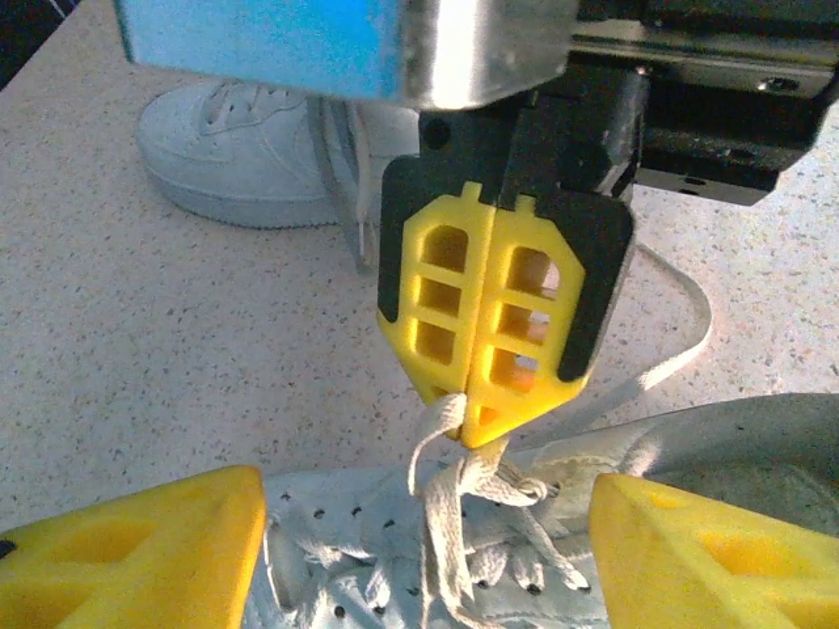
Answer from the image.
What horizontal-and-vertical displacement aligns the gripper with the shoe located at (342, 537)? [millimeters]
About 26 millimetres to the left and 60 millimetres down.
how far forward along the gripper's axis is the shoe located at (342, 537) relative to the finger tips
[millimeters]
40 millimetres.
